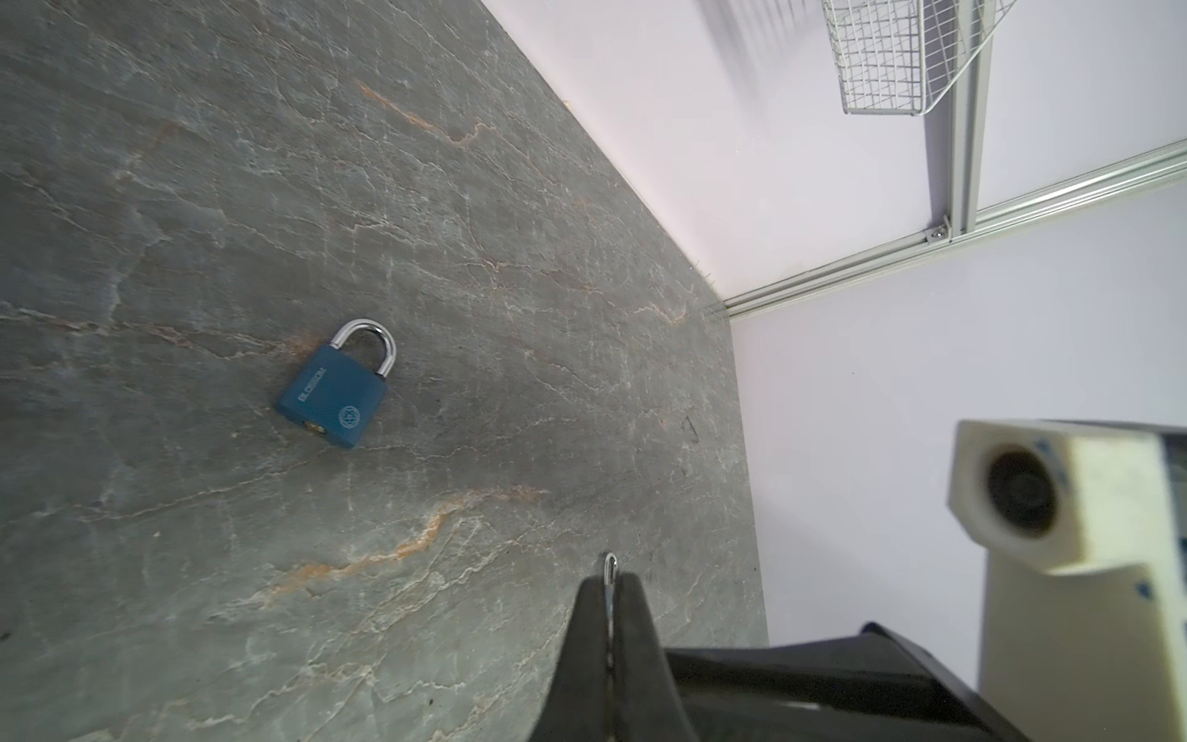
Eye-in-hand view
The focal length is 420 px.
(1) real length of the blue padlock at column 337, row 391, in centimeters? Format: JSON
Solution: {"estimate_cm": 6.4}
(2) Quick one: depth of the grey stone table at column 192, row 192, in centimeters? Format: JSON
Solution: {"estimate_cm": 18.5}
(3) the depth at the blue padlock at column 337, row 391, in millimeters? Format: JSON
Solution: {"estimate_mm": 202}
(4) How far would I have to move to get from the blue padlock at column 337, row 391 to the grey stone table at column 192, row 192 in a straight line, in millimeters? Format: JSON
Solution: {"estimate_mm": 101}
